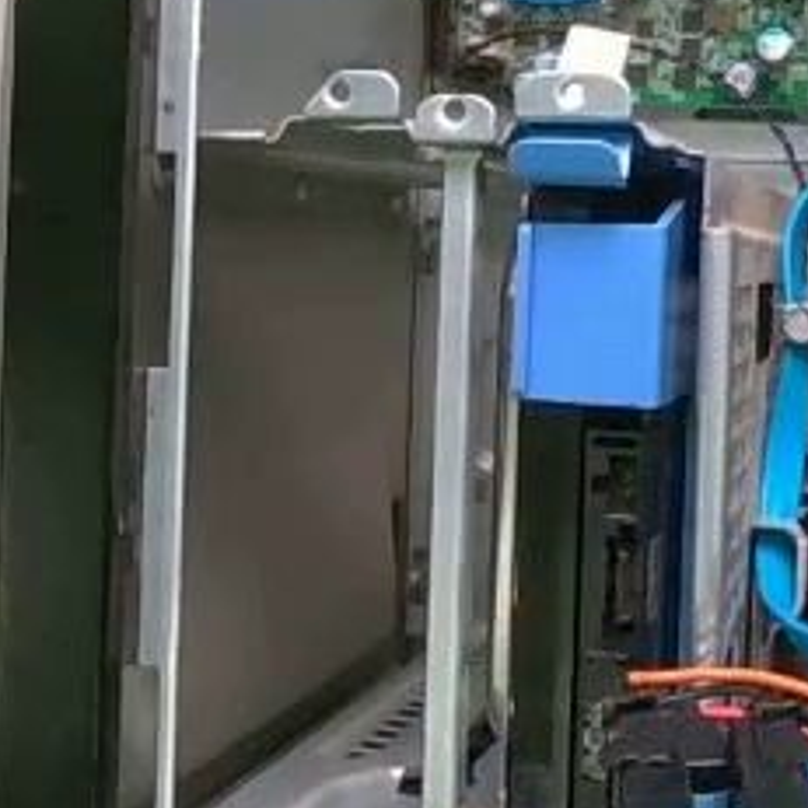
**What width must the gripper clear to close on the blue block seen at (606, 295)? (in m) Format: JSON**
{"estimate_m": 0.026}

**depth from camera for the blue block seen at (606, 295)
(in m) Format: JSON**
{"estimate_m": 0.202}

